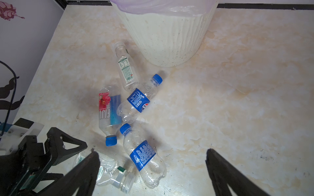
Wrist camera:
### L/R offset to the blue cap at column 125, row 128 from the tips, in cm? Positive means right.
-7

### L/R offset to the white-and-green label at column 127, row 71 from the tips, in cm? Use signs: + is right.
-7

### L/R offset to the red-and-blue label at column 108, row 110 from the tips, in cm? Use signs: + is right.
-12

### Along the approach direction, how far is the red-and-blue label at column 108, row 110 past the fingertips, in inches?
8

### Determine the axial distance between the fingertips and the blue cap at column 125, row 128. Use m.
0.17

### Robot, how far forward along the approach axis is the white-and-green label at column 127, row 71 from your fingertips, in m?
0.25

